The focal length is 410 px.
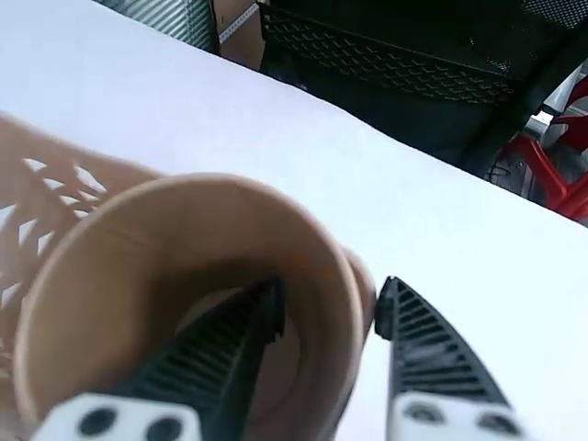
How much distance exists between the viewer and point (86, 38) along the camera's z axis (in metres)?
0.35

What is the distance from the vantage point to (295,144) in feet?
1.10

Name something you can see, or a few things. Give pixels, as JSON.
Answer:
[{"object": "black mesh panel", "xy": [404, 60]}, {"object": "brown cardboard box", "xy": [234, 20]}]

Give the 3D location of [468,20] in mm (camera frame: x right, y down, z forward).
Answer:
(203, -245, 509)

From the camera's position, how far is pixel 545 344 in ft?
0.94

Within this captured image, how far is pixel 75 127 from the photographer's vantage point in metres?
0.31

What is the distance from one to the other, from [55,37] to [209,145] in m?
0.17

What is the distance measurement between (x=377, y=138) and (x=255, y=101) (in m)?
0.11

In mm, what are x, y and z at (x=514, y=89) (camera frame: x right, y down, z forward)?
(285, -176, 557)

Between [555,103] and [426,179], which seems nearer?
[426,179]

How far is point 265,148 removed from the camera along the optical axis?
0.33m

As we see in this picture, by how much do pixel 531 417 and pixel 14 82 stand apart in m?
0.44

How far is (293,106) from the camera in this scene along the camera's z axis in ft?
1.16

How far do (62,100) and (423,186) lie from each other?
29.0 centimetres

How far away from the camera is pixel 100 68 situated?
0.34 metres

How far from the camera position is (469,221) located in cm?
32.5

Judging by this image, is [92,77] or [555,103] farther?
[555,103]
